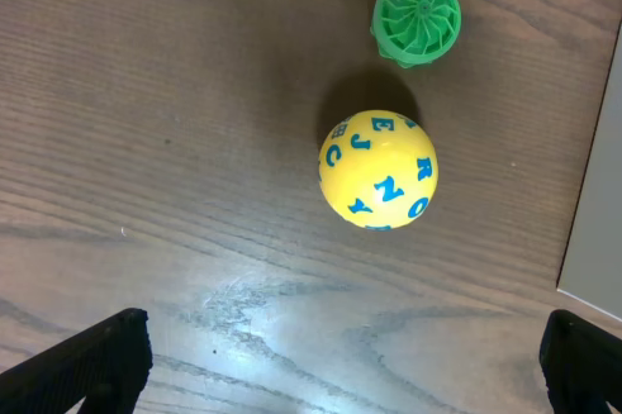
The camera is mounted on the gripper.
Question: does the gripper need to shift right to line up with the ball at (x=378, y=152)
Answer: yes

Question: how far left right up down to get on the small round green plastic toy at (x=417, y=10)
Report lengths in centimeters.
Answer: 4.4 centimeters right, then 5.9 centimeters up

Question: distance camera the ball at (x=378, y=152)
Report lengths in centimeters.
Answer: 20.0 centimeters

Question: Along the approach direction, how far is the small round green plastic toy at (x=417, y=10) past the fingertips, in centimeters?
Answer: 18.6 centimeters

